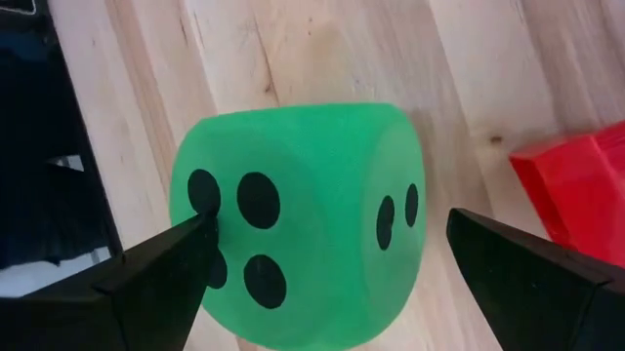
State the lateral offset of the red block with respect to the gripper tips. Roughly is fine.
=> Right 7 centimetres.
